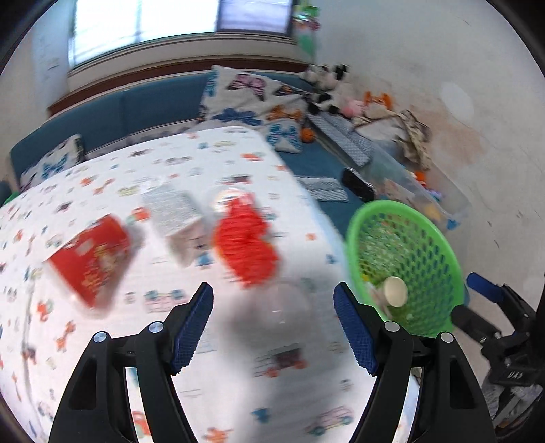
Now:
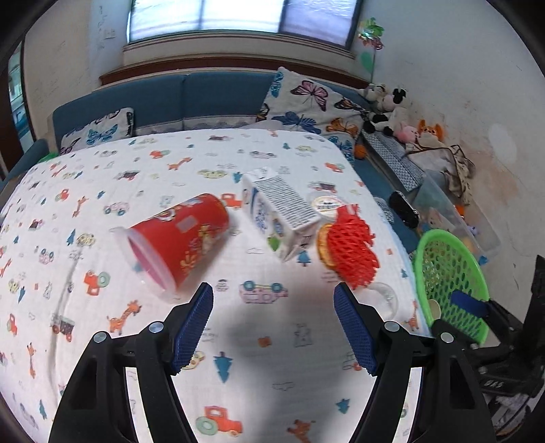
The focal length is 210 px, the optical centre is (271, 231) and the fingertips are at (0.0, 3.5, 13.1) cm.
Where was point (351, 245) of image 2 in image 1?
[231, 241]
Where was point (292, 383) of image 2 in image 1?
[201, 390]
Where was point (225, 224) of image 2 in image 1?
[123, 240]
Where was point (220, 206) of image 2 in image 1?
[115, 225]
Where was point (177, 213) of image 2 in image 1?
[80, 239]
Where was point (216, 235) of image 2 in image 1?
[116, 252]
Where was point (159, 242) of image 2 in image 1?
[63, 267]
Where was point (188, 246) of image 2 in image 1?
[87, 267]
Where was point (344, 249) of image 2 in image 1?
[226, 246]
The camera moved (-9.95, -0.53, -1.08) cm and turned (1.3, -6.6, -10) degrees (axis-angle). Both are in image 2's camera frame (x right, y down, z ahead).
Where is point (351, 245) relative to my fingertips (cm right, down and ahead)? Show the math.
In image 1: (231, 241)
Lens distortion: small
With the camera's turn undone = (231, 241) rotated by (-1.3, 6.6, 10) degrees = (254, 241)
Parallax in x = 254 - 351 = -97 px
Pixels from centre = 254 - 271 = -17 px
Depth = (focal length * move right - pixels from centre * move ahead) / parallax = (210 * (-9.95) - (-17) * (-1.08)) / (-97) = (-2089.5 - 18.36) / (-97) = -2107.86 / (-97) = 21.7 cm
Right of the camera ≈ 8.7 cm
Down from the camera ≈ 1.5 cm
Offset = (right, down, depth) - fingertips = (8.7, 1.5, 21.7) - (0.0, 3.5, 13.1) = (8.7, -2.0, 8.6) cm
Between the fingers? no
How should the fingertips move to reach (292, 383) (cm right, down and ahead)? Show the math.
In image 1: (201, 390)
Lens distortion: too large to triangulate
Estimated depth ≈ 16.8 cm
Right of the camera ≈ 2.1 cm
Down from the camera ≈ 15.0 cm
Offset = (right, down, depth) - fingertips = (2.1, 15.0, 16.8) - (0.0, 3.5, 13.1) = (2.1, 11.5, 3.7) cm
Between the fingers? no
